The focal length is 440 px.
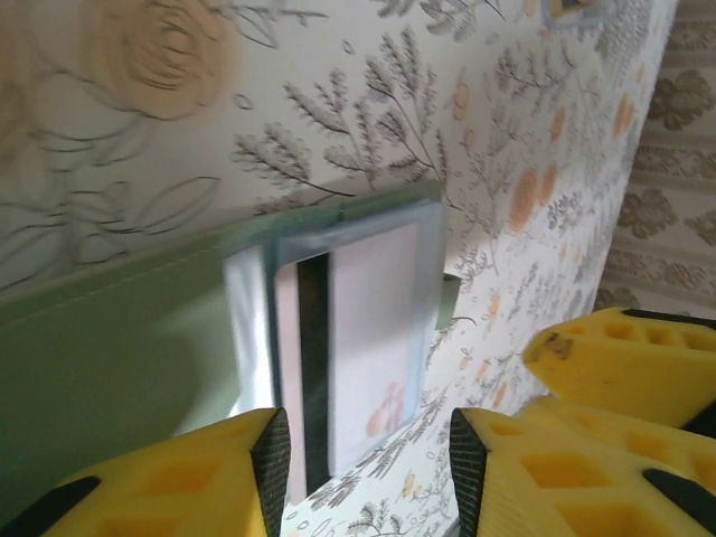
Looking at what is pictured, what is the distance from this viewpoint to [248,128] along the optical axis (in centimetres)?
10.2

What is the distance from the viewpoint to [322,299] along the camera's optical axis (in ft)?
0.396

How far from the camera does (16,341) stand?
7.5 cm

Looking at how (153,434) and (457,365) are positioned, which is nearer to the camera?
(153,434)

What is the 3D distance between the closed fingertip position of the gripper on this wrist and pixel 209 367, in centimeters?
4.1

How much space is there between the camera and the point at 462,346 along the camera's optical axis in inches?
9.78

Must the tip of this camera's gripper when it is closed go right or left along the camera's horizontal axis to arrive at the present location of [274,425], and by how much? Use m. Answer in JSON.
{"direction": "left", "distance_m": 0.018}

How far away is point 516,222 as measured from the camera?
25.8 centimetres

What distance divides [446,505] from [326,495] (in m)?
0.175

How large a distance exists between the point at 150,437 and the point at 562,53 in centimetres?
26.7

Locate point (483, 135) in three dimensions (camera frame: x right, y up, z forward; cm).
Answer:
(5.5, 6.0, 19.5)

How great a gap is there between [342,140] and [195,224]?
0.051m

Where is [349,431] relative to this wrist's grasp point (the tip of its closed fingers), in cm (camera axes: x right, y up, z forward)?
(-0.6, -2.1, 5.6)

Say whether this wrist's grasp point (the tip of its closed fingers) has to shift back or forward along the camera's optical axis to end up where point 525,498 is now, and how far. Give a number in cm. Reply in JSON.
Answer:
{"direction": "back", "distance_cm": 3.7}

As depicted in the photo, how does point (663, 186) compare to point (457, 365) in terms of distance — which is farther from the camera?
point (663, 186)

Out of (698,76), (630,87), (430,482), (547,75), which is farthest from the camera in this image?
(698,76)

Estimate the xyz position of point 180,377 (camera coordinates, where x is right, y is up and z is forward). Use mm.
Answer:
(-41, -25, 98)

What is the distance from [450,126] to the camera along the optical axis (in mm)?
170

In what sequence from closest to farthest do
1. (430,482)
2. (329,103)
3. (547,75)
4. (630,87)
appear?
1. (329,103)
2. (547,75)
3. (430,482)
4. (630,87)

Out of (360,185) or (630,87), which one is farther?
(630,87)

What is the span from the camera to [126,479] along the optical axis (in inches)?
2.46

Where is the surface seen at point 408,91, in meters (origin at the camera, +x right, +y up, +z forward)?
(0.016, 0.059, 0.144)

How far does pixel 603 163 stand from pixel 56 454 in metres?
0.436

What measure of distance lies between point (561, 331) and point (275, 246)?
99mm

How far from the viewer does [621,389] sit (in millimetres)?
145

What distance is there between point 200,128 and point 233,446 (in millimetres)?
64

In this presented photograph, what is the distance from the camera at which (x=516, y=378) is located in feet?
1.197
